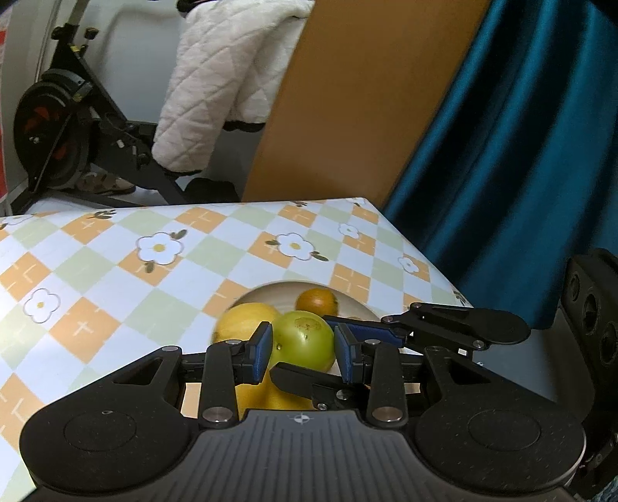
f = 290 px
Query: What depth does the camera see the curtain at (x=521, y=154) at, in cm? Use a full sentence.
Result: In this image, the depth of the curtain at (x=521, y=154) is roughly 40.7 cm.
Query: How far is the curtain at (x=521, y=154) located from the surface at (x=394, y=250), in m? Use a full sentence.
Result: The segment joining the curtain at (x=521, y=154) and the surface at (x=394, y=250) has a length of 0.330 m.
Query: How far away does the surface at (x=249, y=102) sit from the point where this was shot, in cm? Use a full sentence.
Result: In camera coordinates, the surface at (x=249, y=102) has a depth of 62.5 cm.
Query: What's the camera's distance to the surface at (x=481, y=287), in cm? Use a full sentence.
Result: The distance between the lens and the surface at (x=481, y=287) is 53.1 cm.
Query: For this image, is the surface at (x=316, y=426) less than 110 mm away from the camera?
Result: Yes.
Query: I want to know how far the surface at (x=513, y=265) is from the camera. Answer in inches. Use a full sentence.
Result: From where the picture was taken, the surface at (x=513, y=265) is about 18.6 in away.
